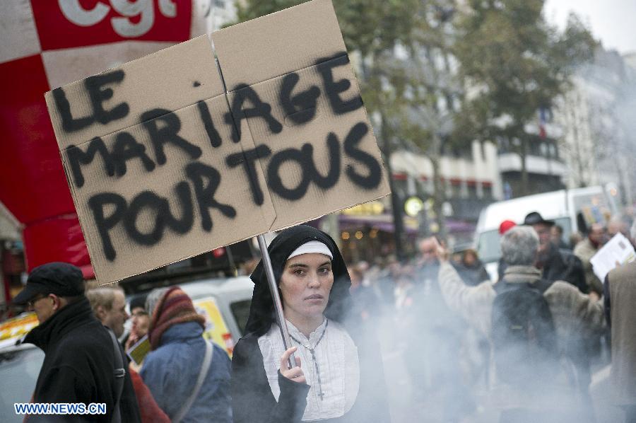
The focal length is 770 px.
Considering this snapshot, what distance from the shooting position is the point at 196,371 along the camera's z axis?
4.02 metres

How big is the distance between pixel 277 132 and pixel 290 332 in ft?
2.50

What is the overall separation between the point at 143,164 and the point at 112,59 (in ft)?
10.9

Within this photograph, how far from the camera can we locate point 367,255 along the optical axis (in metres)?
33.2

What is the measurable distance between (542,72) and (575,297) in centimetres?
2155

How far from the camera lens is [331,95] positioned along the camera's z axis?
3.01 metres

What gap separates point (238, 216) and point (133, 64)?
0.73 meters

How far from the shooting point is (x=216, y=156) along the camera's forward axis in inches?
117

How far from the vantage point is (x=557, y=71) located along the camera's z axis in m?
24.4

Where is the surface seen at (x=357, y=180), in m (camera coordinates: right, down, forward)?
(0.15, -0.12, 3.00)

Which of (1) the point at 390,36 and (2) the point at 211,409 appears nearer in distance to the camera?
(2) the point at 211,409

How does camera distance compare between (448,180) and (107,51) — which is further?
(448,180)

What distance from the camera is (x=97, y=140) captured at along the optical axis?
3006 mm

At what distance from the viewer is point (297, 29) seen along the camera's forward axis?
3006 mm

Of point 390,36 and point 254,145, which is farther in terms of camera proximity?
point 390,36

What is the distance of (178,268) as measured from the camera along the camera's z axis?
6.46 metres

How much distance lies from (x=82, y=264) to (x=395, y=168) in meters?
28.4

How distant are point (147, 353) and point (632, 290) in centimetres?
279

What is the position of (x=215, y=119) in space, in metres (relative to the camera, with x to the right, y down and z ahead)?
(-0.40, -0.35, 2.98)

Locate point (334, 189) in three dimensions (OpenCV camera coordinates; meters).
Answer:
(0.06, -0.08, 2.98)

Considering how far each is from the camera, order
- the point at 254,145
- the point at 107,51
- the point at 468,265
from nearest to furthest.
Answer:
1. the point at 254,145
2. the point at 107,51
3. the point at 468,265

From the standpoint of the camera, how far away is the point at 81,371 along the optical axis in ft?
10.5

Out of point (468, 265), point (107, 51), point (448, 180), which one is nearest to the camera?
point (107, 51)
